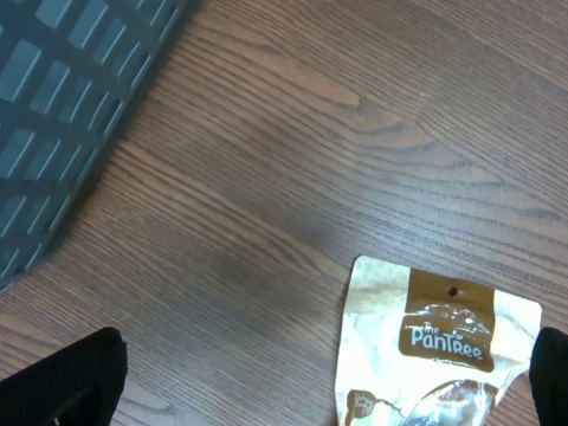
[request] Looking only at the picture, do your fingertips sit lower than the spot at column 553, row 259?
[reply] Yes.
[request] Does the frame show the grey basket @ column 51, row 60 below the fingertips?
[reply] No.
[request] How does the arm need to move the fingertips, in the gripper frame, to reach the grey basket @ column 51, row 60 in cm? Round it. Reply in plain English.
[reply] 12 centimeters to the left, 6 centimeters up and 11 centimeters forward in the hand's frame.
